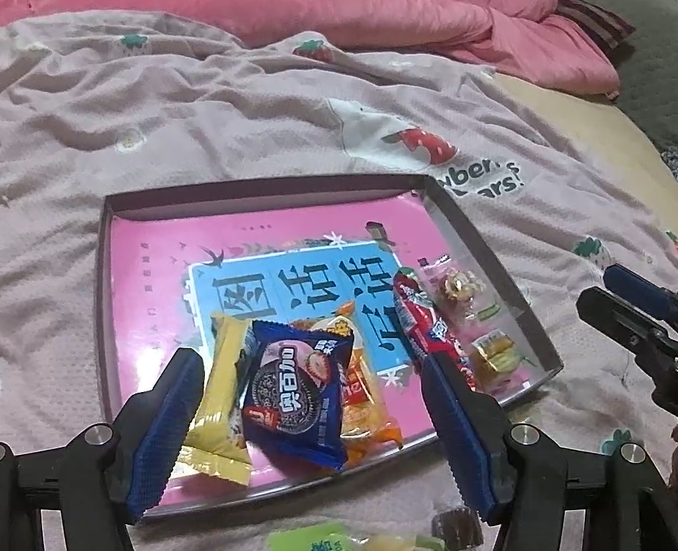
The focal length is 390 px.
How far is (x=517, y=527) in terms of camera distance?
0.054 meters

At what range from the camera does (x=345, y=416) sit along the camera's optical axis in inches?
8.24

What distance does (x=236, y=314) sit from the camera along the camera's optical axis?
0.259 metres

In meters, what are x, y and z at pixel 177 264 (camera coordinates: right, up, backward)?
(-0.117, 0.007, -0.270)

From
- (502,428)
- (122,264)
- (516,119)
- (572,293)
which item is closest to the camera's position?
(502,428)

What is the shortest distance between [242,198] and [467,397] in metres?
0.263

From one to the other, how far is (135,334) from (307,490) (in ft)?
0.465

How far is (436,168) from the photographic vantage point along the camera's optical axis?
0.424 m

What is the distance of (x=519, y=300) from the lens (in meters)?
0.302

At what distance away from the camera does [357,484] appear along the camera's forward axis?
0.680ft

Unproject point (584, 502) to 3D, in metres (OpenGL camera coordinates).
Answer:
(0.056, -0.052, -0.065)

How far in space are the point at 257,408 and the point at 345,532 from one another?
89 millimetres

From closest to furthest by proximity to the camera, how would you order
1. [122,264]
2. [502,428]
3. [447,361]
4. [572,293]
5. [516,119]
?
[502,428] → [447,361] → [122,264] → [572,293] → [516,119]

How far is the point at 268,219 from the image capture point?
32.2 centimetres

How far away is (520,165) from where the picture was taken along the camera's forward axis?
464 millimetres

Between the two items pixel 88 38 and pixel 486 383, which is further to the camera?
pixel 88 38

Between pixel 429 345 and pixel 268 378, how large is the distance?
112mm

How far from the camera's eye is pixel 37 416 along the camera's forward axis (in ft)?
0.567

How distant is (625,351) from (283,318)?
13.15 inches

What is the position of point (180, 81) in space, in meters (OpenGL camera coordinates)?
(-0.183, 0.225, -0.392)

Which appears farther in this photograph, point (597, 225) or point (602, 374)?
point (597, 225)

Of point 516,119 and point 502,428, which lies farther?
point 516,119

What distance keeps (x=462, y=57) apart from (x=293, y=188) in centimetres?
74.8
